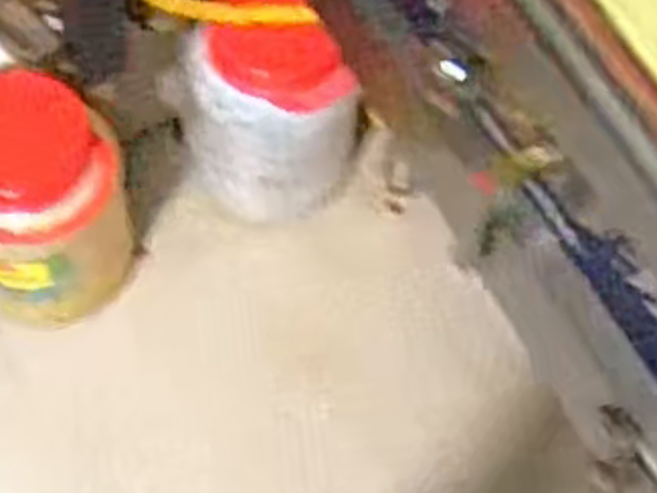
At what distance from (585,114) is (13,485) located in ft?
2.798

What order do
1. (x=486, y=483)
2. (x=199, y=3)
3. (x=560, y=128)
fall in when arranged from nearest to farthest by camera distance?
1. (x=560, y=128)
2. (x=199, y=3)
3. (x=486, y=483)

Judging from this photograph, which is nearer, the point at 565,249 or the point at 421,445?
the point at 565,249

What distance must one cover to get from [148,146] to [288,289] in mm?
222

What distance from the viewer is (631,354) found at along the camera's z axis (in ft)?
2.451

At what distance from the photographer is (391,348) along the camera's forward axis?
1286 millimetres

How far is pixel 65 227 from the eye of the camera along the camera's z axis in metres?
1.110

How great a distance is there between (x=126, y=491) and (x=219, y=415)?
0.391 ft

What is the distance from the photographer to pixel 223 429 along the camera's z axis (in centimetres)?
127.9

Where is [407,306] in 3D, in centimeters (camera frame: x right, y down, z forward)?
(8.0, 6.0, 129.3)

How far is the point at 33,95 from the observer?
3.653 ft

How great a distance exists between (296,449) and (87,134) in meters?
0.386

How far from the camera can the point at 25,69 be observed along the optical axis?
112.2cm

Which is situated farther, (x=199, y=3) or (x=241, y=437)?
(x=241, y=437)

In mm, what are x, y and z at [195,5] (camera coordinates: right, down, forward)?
(-122, -220, 1125)

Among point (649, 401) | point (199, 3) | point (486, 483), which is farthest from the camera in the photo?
point (486, 483)

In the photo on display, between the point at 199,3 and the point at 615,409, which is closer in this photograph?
the point at 615,409

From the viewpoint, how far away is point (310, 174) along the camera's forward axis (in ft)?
4.297

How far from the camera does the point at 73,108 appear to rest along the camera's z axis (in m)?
1.122

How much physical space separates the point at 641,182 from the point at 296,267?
78.5 cm

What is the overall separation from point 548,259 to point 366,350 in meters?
0.533

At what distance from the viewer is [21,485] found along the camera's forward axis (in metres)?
1.249

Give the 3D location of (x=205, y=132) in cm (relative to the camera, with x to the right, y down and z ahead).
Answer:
(-12.4, -11.5, 125.2)
